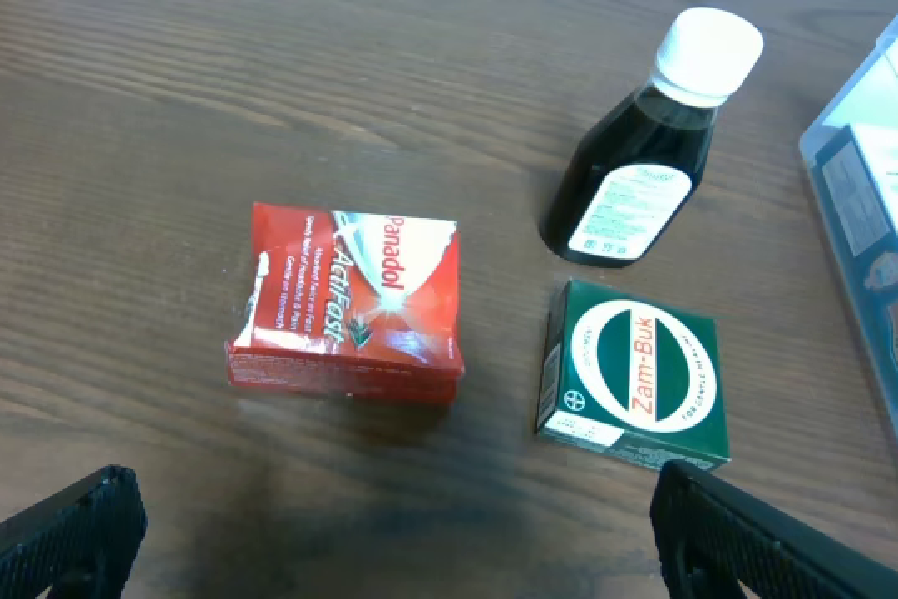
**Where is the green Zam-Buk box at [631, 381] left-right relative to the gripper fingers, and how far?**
9.1 cm to the right.

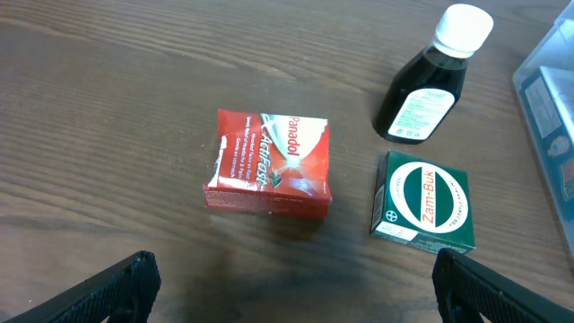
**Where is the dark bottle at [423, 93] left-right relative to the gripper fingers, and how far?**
9.9 cm to the right.

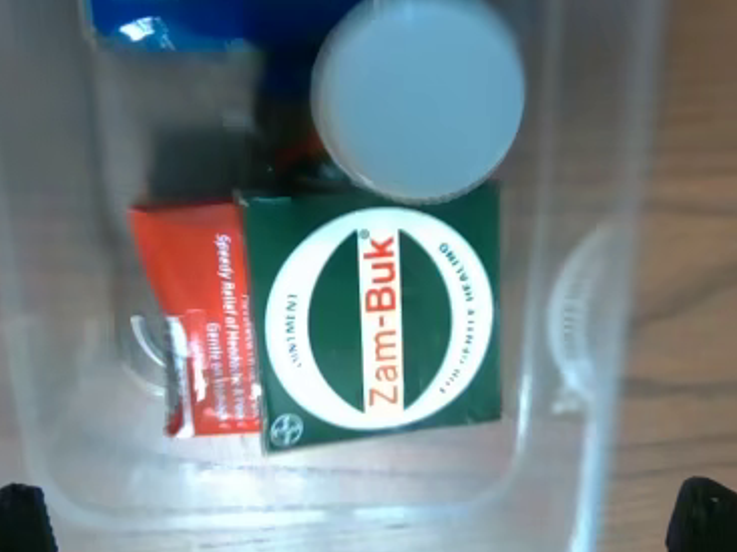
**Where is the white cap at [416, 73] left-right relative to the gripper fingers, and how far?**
1.1 cm to the right.

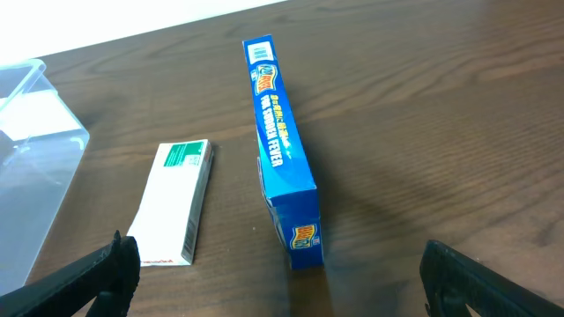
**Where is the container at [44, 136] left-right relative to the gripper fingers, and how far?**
24.0 cm to the left.

